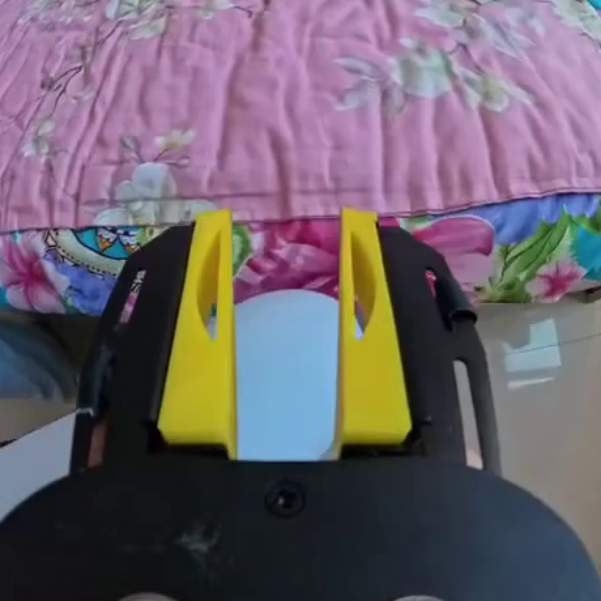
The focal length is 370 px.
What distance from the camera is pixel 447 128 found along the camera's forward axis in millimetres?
295

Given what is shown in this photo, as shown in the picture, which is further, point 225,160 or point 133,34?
point 133,34

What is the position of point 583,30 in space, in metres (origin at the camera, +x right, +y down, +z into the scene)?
(0.398, -0.334, 0.316)

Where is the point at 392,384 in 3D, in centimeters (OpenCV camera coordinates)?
(1.8, 1.7, 7.2)

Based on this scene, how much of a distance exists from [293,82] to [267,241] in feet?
0.533

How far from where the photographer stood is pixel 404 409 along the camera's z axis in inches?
2.71

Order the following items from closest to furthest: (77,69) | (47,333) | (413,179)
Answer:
(413,179), (77,69), (47,333)

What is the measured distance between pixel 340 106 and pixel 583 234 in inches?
10.52

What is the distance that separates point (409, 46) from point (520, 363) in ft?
2.584

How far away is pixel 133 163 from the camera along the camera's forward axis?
0.313m

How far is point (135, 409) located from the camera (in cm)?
6.7

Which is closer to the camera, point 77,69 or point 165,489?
point 165,489

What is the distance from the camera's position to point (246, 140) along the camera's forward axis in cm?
30.6

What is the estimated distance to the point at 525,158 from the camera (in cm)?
27.9

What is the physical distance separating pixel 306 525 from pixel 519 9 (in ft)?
1.875

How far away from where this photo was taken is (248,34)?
0.339 m

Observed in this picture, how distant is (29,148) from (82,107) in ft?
0.266

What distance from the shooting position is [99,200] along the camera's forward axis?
12.28 inches

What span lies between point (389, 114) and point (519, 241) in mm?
167

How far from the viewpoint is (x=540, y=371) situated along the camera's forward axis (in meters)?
0.811

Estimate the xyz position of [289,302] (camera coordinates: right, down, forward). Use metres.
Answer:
(-0.009, 0.002, 0.299)

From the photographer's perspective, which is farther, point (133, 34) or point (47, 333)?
point (47, 333)

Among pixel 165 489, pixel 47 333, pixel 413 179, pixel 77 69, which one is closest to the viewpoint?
pixel 165 489
